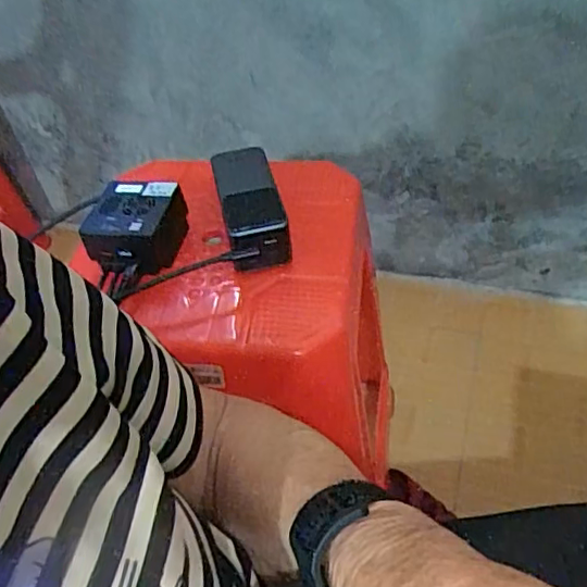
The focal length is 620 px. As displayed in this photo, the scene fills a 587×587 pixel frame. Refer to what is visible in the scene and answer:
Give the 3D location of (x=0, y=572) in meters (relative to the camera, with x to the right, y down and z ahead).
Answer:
(-0.094, 0.089, 0.200)

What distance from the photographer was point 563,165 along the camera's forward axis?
983mm

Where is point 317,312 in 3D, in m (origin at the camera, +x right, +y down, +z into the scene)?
(0.021, 0.016, 0.535)

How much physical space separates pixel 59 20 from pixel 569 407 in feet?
3.66

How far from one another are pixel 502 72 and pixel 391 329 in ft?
1.53

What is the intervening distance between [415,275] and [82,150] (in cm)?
73.2

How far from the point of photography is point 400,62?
3.251 feet

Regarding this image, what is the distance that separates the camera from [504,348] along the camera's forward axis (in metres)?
1.11

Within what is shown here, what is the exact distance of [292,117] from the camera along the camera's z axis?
1105mm

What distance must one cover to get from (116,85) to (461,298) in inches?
30.50

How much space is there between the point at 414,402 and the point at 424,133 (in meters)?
0.45

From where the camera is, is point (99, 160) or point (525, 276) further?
point (99, 160)

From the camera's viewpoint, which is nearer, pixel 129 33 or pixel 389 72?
pixel 389 72

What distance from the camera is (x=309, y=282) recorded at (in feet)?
1.84

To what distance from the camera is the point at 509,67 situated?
923 millimetres

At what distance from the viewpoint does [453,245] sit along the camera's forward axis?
1.16 m

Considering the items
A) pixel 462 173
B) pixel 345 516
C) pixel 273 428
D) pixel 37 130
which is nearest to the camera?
pixel 345 516

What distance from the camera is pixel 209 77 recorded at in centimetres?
111.2

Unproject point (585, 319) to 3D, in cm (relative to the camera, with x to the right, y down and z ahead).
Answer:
(52.7, 4.6, 112.8)

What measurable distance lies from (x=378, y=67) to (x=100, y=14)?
51.2 centimetres

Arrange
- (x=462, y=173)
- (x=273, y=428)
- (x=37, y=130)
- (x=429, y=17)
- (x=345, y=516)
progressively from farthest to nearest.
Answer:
1. (x=37, y=130)
2. (x=462, y=173)
3. (x=429, y=17)
4. (x=273, y=428)
5. (x=345, y=516)

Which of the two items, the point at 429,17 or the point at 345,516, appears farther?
the point at 429,17

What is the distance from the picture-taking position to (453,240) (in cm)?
115.8
